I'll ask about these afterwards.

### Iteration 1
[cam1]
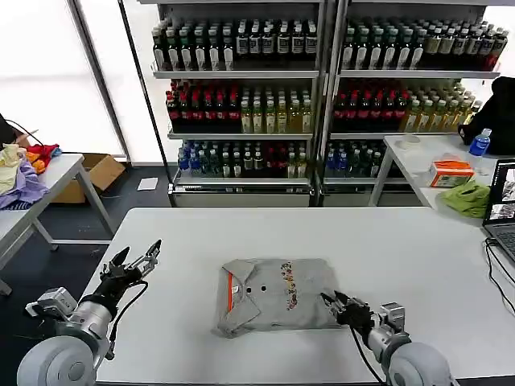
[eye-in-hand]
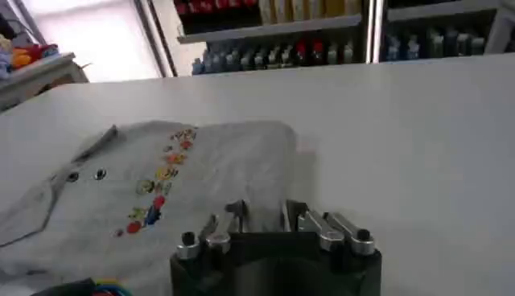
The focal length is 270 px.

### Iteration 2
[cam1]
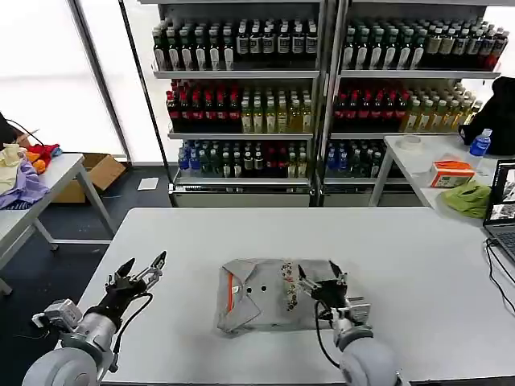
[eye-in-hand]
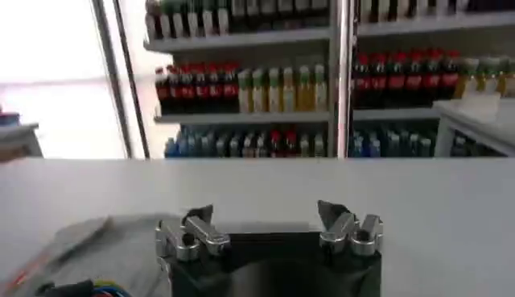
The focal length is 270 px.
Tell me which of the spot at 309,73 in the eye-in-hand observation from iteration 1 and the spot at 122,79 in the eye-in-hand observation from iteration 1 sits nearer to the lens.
The nearer one is the spot at 309,73 in the eye-in-hand observation from iteration 1.
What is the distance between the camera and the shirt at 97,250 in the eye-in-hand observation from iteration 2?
About 31.2 cm from the camera.
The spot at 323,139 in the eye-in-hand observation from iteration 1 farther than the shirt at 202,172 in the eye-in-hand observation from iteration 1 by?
Around 5.0 cm deeper.
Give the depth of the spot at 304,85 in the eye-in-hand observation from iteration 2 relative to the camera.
The camera is 121.9 cm from the spot at 304,85 in the eye-in-hand observation from iteration 2.
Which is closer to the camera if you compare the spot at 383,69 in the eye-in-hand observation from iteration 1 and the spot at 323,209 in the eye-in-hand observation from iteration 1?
That's the spot at 323,209 in the eye-in-hand observation from iteration 1.
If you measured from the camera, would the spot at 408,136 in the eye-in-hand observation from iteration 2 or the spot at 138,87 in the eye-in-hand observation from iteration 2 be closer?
The spot at 408,136 in the eye-in-hand observation from iteration 2 is closest.
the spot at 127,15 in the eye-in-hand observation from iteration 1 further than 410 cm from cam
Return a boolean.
False
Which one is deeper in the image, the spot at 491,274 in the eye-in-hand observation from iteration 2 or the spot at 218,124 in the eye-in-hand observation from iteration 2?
Looks like the spot at 218,124 in the eye-in-hand observation from iteration 2.
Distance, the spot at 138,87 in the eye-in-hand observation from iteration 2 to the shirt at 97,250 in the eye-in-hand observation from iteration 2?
About 195.8 cm apart.
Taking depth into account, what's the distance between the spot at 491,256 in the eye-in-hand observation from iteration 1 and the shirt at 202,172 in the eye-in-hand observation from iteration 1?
I'd say 24.4 cm.
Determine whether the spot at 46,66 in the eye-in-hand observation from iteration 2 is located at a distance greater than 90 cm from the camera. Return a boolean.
True
